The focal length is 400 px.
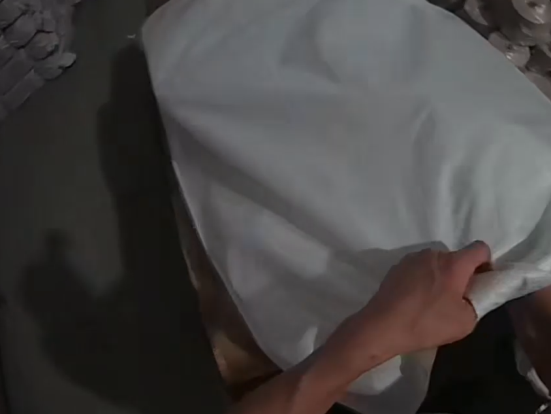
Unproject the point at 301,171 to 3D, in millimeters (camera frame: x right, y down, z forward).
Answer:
(33, -47, 531)

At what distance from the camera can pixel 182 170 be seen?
2.375 ft

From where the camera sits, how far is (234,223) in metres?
0.597

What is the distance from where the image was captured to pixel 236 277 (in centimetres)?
58.9

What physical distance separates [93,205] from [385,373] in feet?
5.955

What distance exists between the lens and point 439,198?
42.1 cm

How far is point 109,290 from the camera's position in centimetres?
183.8

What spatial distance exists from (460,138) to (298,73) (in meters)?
0.261

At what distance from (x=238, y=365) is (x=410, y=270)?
1.460ft

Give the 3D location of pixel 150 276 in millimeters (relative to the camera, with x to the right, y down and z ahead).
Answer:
(-648, 337, 1954)

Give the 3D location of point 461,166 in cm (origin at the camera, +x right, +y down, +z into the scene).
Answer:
(20.6, -4.7, 41.4)

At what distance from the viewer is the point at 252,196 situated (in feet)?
1.892

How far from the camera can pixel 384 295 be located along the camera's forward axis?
34.9 cm

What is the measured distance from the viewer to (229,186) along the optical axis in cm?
61.6

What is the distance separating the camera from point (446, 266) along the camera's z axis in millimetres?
326
